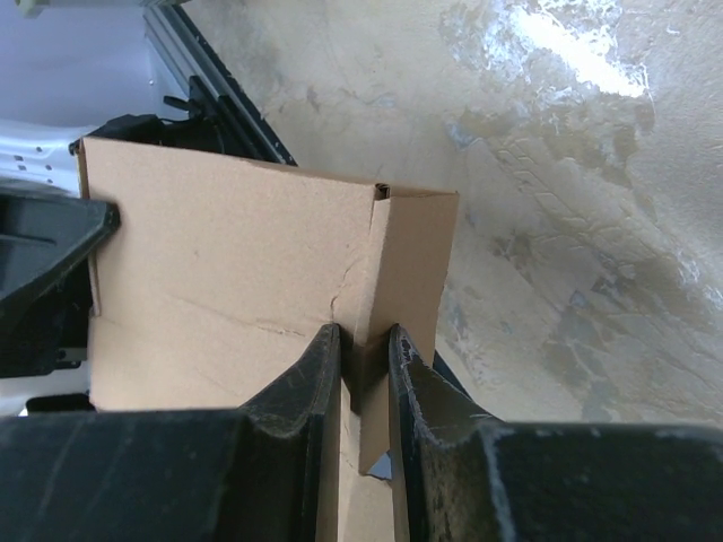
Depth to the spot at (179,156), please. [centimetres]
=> 17.2 centimetres
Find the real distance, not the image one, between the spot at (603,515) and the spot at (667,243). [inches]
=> 7.5 inches
